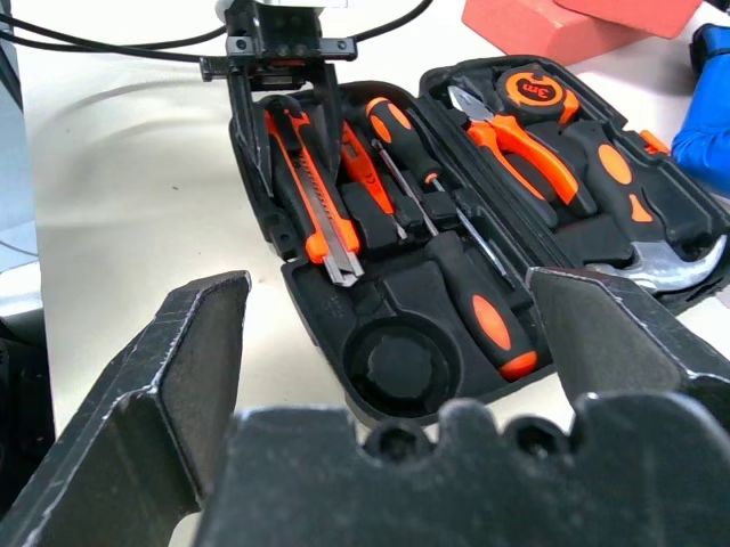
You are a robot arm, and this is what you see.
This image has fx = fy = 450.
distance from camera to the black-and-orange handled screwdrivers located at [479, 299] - 24 cm
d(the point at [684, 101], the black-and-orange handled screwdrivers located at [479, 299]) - 35 cm
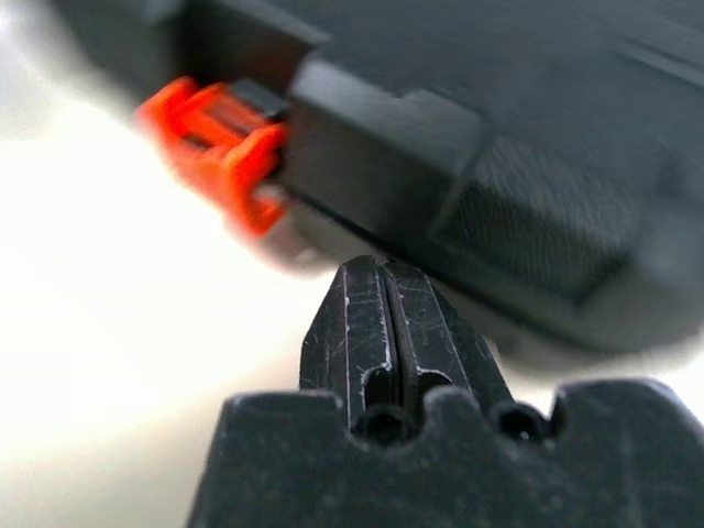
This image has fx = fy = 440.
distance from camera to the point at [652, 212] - 8 cm
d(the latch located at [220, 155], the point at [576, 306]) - 8 cm
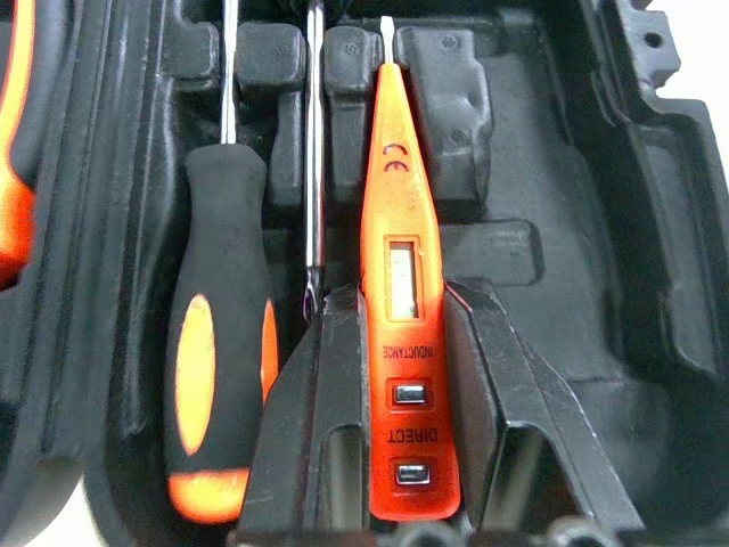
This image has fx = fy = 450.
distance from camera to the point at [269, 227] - 11 cm
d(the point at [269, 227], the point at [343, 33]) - 5 cm
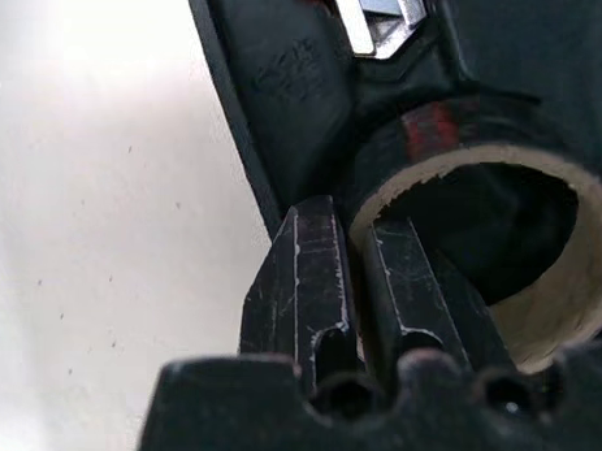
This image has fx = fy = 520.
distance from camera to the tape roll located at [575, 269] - 10 cm
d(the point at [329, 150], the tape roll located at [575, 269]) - 5 cm
